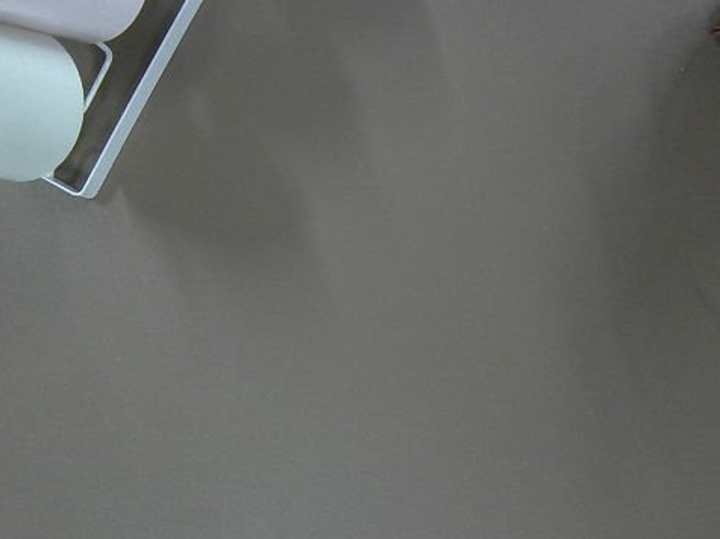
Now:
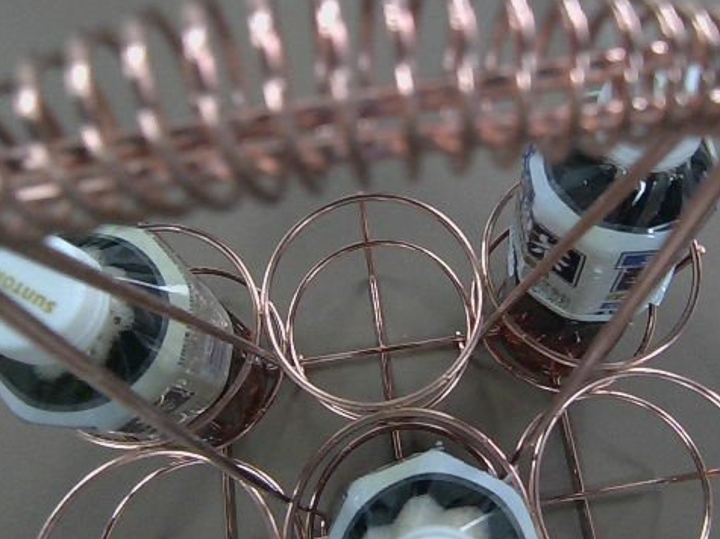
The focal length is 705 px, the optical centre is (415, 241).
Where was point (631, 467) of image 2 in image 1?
out of view
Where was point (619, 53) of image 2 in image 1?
out of view
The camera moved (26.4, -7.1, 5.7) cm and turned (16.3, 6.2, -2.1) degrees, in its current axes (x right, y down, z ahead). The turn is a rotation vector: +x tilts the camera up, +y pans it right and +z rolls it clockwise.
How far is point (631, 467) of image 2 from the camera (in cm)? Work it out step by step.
Same point in image 1: out of view, so can't triangulate
Depth ≈ 36.2 cm
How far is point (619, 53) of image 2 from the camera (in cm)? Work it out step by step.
Same point in image 1: out of view, so can't triangulate
Depth ≈ 13.6 cm
